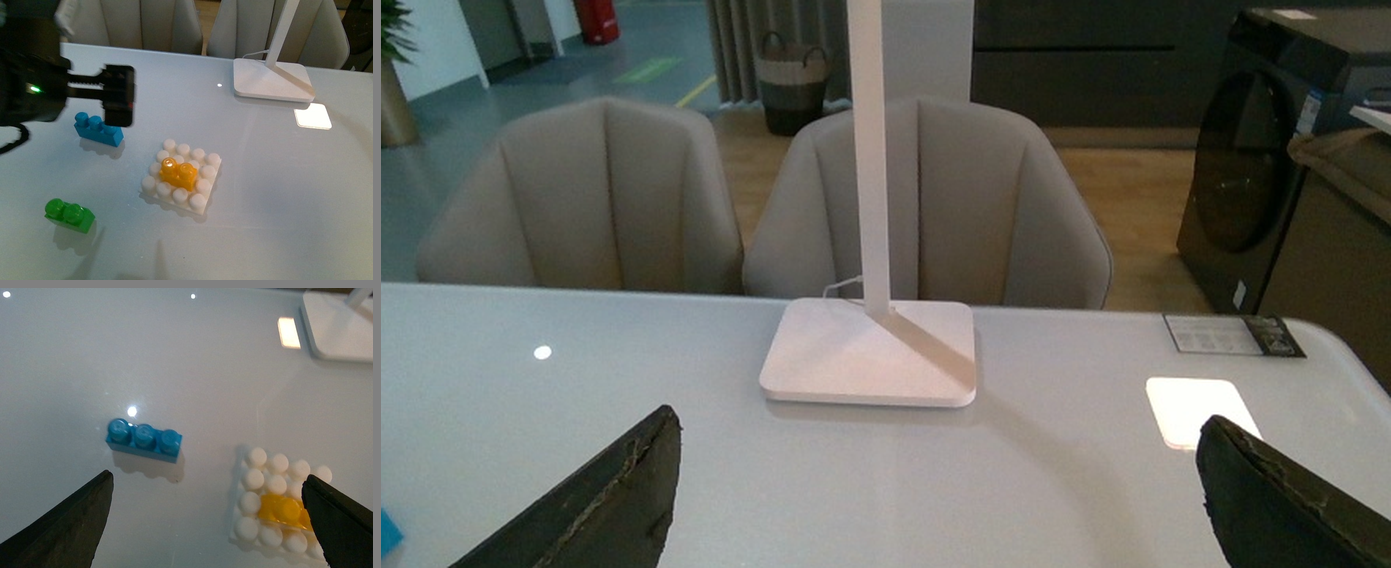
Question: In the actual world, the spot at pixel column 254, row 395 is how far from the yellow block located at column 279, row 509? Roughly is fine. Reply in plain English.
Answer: Roughly 19 cm in a straight line.

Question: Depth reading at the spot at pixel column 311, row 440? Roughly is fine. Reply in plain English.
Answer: That's 36 cm.

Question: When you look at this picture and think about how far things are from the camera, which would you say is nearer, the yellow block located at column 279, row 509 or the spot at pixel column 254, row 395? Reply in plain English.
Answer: The yellow block located at column 279, row 509, it seems.

